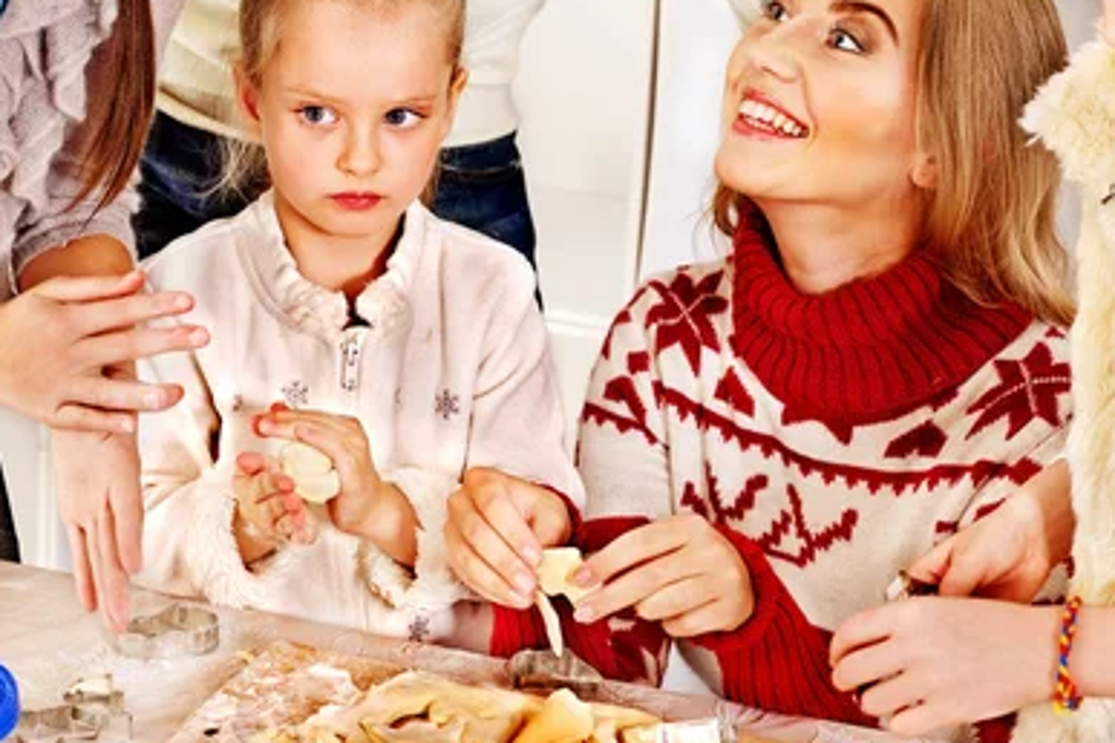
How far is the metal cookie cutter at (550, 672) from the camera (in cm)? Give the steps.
Opposite edges: (508, 669), (603, 679)
True span parallel to the image plane ≈ 6.7 cm
Span in pixels = √((603 - 508)² + (679 - 669)²) = 96 px
Focal length ≈ 2240 px
Depth = focal length × true span / span in pixels = 2240 × 6.7 / 96 = 156.3 cm
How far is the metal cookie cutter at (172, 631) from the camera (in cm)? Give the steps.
Opposite edges: (111, 644), (220, 630)
True span parallel to the image plane ≈ 7.9 cm
Span in pixels = √((220 - 111)² + (644 - 630)²) = 110 px
Depth = focal length × true span / span in pixels = 2240 × 7.9 / 110 = 160.9 cm
